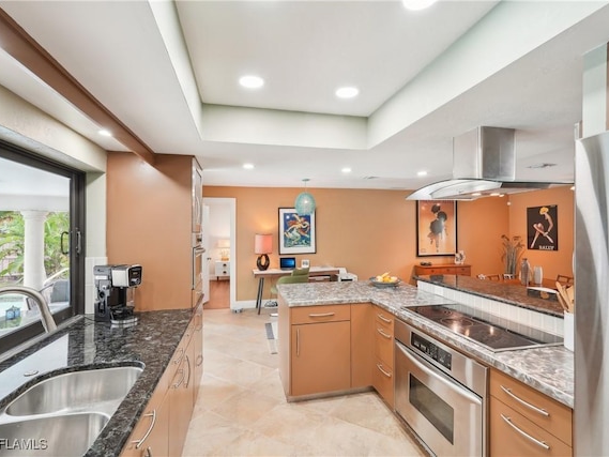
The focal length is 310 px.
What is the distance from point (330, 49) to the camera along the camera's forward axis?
1.64 metres

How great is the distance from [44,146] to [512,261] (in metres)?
7.62

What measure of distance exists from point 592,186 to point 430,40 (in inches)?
40.2

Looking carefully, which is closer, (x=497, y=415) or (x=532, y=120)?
(x=497, y=415)

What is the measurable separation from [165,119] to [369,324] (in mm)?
2216

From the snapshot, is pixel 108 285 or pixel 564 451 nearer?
pixel 564 451

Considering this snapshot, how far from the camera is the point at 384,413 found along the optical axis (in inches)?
98.0

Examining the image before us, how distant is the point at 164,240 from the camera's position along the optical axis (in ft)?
8.80

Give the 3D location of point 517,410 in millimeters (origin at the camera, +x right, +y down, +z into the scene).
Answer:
(947, 807, 1346)

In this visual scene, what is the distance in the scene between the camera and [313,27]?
1457mm

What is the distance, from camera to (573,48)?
1.13 meters

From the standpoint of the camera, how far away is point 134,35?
1050 mm

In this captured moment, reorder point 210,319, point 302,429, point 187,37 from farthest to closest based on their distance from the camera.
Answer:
point 210,319 > point 302,429 > point 187,37

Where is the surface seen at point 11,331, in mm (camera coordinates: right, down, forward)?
(-1671, 587, 1842)

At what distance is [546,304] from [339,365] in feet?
5.30

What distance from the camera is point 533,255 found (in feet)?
19.8

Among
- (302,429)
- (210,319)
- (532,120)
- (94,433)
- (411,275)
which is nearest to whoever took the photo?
(94,433)

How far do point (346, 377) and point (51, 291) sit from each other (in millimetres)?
2363

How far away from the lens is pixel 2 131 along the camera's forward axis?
1.57 m

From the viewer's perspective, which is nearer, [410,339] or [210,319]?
[410,339]

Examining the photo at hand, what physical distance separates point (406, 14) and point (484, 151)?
3.95 feet

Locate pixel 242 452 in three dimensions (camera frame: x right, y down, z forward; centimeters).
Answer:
(-41, 150, 211)

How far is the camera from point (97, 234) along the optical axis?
8.39 ft
